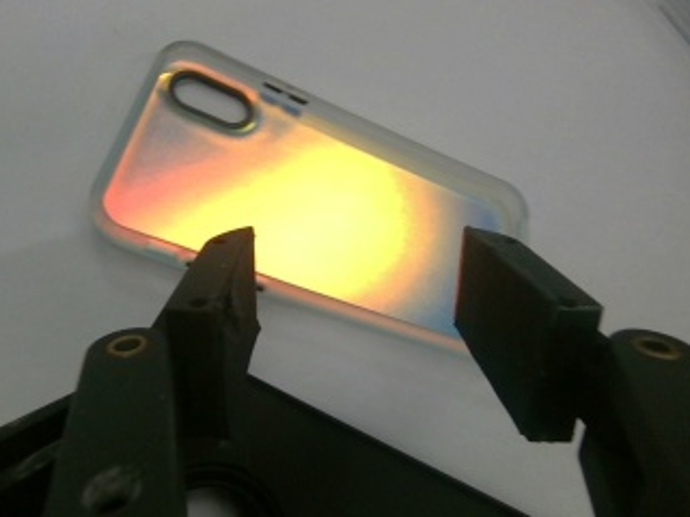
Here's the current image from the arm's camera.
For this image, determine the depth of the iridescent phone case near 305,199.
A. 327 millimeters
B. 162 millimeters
B. 162 millimeters
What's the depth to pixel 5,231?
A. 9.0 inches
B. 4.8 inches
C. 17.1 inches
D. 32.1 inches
B. 4.8 inches
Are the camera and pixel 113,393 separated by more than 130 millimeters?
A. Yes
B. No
B. No
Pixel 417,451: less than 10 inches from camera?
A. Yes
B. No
A. Yes
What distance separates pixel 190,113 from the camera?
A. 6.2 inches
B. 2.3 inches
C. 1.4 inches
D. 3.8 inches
A. 6.2 inches
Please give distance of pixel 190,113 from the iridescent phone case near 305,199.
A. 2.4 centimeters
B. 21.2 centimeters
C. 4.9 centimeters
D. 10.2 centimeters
C. 4.9 centimeters
